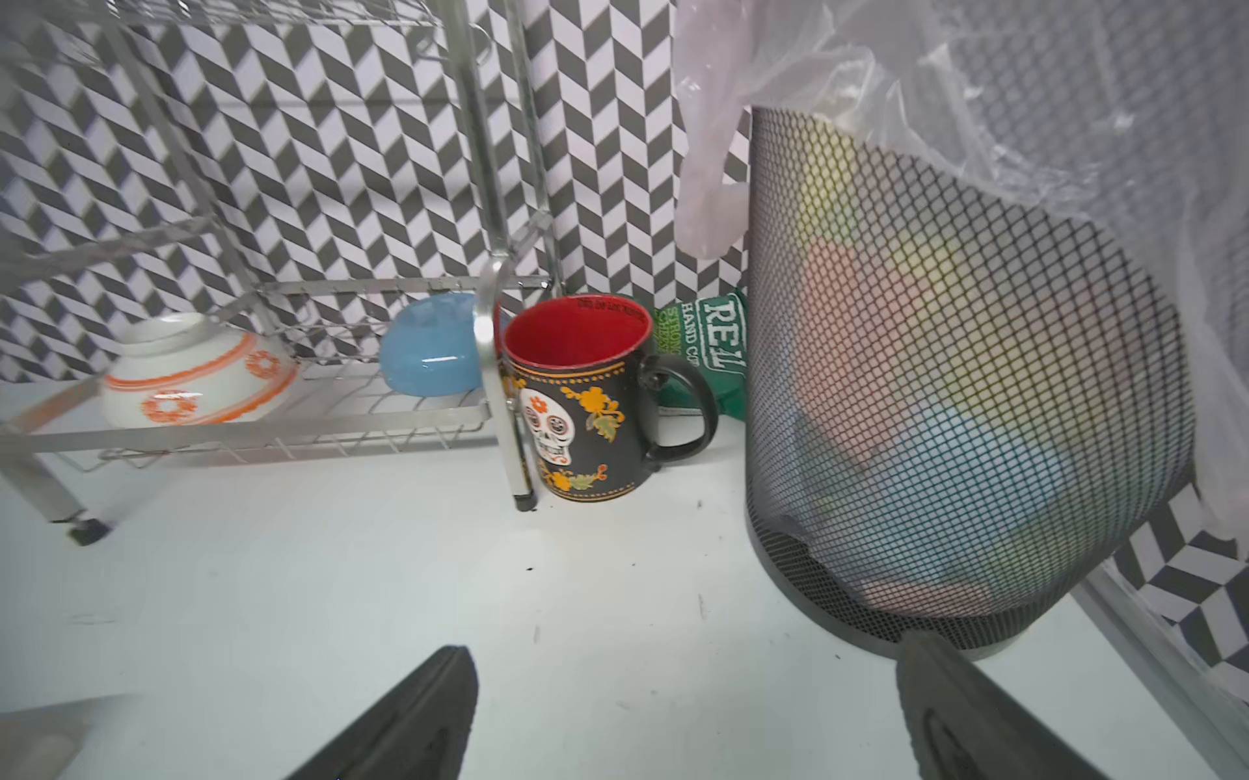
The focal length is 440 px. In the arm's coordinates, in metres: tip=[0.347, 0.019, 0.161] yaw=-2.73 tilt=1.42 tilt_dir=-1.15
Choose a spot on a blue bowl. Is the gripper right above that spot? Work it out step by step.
Blue bowl: at (431, 364)
Spot straight below the gripper: below the picture
Error right in the picture: about -0.160 m
Error up in the picture: about 0.227 m
Picture right, in the arm's axes = (cos(yaw), sin(yaw)) = (cos(-2.73), sin(-2.73)) = (-0.916, -0.400)
Picture up, in the arm's axes = (-sin(yaw), cos(yaw)) = (0.400, -0.916)
Move = error right * picture right + error up * picture up = -0.160 * (-0.916, -0.400) + 0.227 * (0.400, -0.916) = (0.237, -0.144) m
Goal = tip + move = (0.347, 0.019) + (0.237, -0.144) = (0.584, -0.125) m
Distance to move = sqrt(0.237^2 + (-0.144)^2) = 0.277 m
Lined up (within 0.02 m)? 0.277 >= 0.02, so no
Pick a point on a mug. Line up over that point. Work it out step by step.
Mug: at (605, 431)
Spot straight below the gripper: below the picture
Error right in the picture: about -0.027 m
Error up in the picture: about 0.168 m
Picture right, in the arm's axes = (cos(yaw), sin(yaw)) = (cos(-2.73), sin(-2.73)) = (-0.916, -0.400)
Picture up, in the arm's axes = (-sin(yaw), cos(yaw)) = (0.400, -0.916)
Move = error right * picture right + error up * picture up = -0.027 * (-0.916, -0.400) + 0.168 * (0.400, -0.916) = (0.092, -0.143) m
Goal = tip + move = (0.347, 0.019) + (0.092, -0.143) = (0.439, -0.124) m
Distance to move = sqrt(0.092^2 + (-0.143)^2) = 0.170 m
Lined up already (within 0.02 m)? 0.170 >= 0.02, so no
